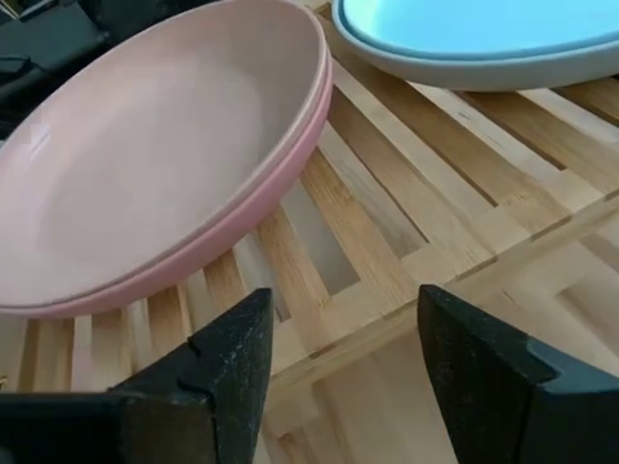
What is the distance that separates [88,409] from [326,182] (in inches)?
5.98

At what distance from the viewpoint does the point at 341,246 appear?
0.16 metres

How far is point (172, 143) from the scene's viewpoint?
21.9cm

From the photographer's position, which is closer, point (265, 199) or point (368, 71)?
point (265, 199)

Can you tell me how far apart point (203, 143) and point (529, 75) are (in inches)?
5.73

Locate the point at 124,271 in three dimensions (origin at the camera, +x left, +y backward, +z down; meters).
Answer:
(0.059, -0.132, 0.013)

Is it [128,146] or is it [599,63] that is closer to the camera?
[599,63]

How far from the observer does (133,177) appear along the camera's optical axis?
212 mm

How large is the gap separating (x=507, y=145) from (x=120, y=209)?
17.2 centimetres

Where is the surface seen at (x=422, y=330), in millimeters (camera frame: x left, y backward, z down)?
(-27, -100, 24)

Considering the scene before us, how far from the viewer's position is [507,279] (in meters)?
0.14

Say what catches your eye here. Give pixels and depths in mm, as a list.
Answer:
- light blue plate [506, 32]: 190 mm
- pink plate [146, 169]: 212 mm

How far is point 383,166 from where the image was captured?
0.17 metres

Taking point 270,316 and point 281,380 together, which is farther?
point 281,380

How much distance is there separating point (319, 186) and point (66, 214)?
0.13 m

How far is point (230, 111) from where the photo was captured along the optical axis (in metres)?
0.22

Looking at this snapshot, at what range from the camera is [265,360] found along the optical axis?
0.09 m

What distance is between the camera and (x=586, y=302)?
27.4 centimetres
